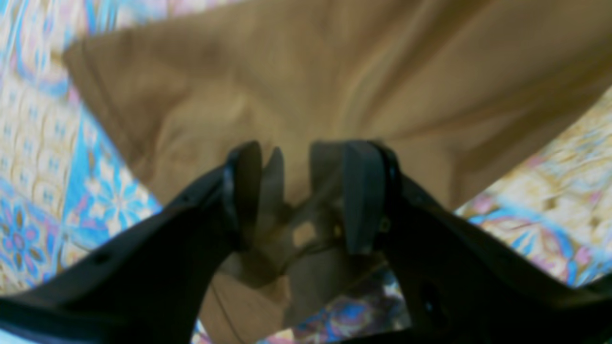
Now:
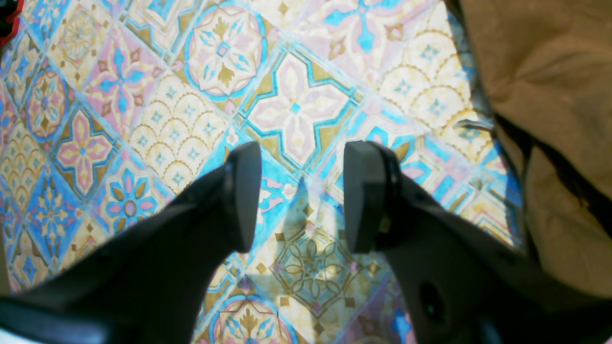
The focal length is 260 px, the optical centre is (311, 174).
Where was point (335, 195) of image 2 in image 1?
hidden
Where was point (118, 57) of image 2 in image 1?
out of view
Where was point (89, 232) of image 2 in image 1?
out of view
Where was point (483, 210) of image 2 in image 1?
hidden
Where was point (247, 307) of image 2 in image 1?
hidden
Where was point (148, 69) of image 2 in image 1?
out of view
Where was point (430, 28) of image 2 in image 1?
out of view
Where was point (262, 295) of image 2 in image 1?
hidden
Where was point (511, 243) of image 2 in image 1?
hidden
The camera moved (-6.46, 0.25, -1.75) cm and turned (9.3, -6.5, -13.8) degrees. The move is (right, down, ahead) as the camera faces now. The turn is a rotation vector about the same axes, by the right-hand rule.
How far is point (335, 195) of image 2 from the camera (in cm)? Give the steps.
In image 1: hidden, so can't triangulate
Depth by eye ≈ 20.5 cm
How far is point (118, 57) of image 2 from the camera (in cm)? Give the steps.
In image 1: out of view, so can't triangulate
Depth by eye ≈ 27.0 cm
